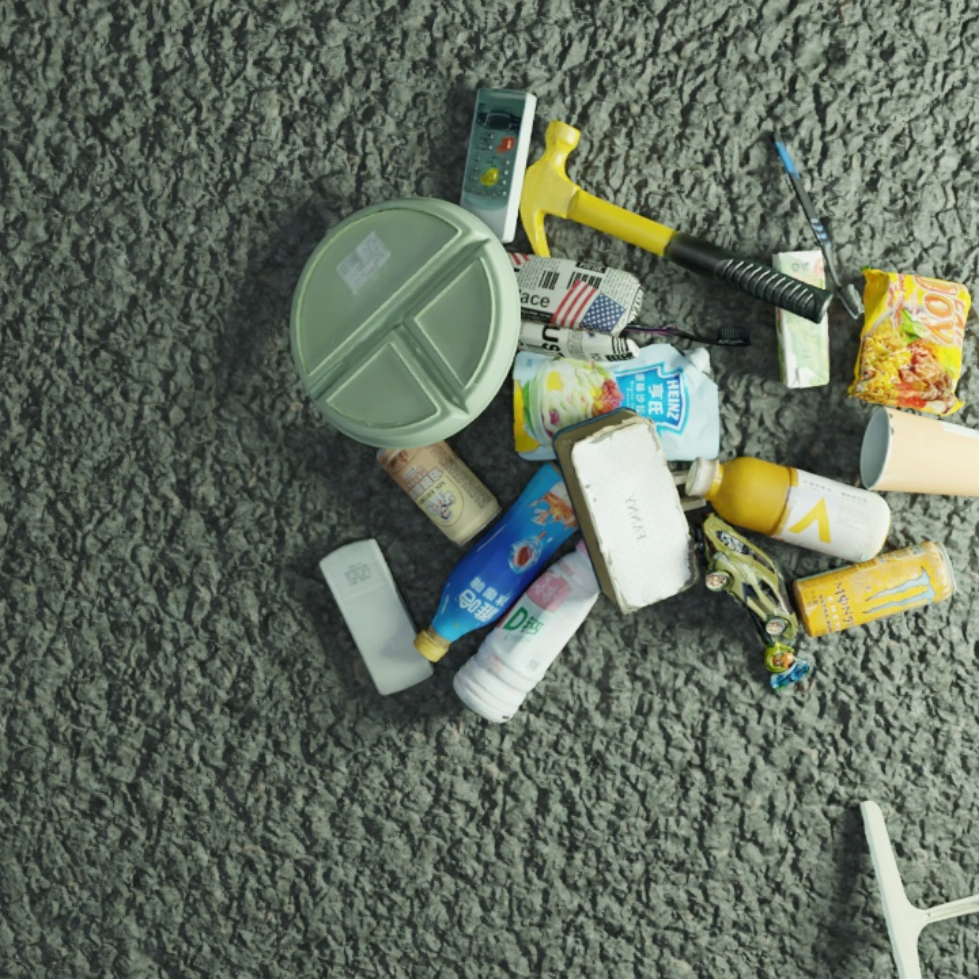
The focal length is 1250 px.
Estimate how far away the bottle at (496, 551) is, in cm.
116.9
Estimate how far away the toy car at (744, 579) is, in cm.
115.3
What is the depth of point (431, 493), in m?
1.129
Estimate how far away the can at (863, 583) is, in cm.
118.4
